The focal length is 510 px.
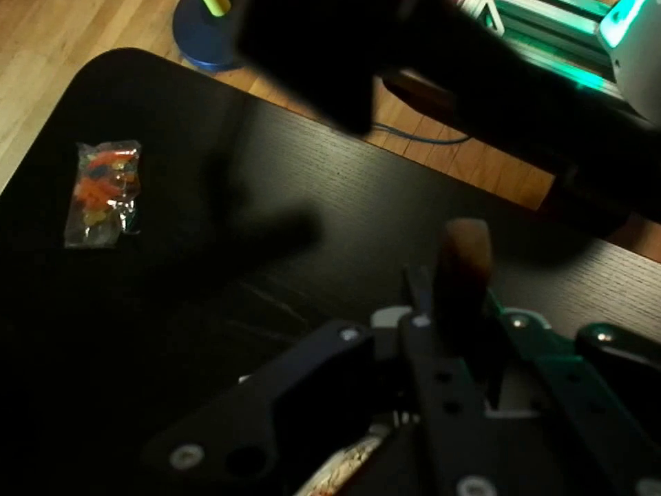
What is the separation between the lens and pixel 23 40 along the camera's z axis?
5.435ft

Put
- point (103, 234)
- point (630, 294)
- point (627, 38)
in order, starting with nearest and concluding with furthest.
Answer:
point (627, 38) → point (630, 294) → point (103, 234)

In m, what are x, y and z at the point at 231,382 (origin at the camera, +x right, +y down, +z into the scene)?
(-0.109, 0.149, 0.564)

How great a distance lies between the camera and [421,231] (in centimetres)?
56.4

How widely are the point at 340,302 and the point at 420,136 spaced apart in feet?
2.533

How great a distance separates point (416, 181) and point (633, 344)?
47.5 cm

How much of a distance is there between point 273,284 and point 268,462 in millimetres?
500

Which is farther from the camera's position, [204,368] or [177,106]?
[177,106]

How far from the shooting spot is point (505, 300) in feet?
1.736

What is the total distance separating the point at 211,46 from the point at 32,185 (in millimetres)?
870

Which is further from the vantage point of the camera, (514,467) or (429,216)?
(429,216)

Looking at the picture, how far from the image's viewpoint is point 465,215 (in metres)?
0.559

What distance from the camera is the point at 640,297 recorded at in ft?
1.656

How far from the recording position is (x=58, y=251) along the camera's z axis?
2.121 ft

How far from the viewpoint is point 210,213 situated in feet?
2.032

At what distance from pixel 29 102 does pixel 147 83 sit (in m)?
1.159

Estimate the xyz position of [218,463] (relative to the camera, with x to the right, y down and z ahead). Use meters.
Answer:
(-0.018, 0.035, 0.083)

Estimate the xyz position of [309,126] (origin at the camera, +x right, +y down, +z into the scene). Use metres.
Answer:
(-0.026, -0.149, 0.623)

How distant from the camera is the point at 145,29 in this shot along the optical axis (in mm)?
1568

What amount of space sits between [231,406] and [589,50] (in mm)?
518

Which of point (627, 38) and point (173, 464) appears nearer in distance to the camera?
point (173, 464)

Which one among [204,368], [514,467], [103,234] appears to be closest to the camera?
[514,467]

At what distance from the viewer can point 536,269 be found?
20.89 inches
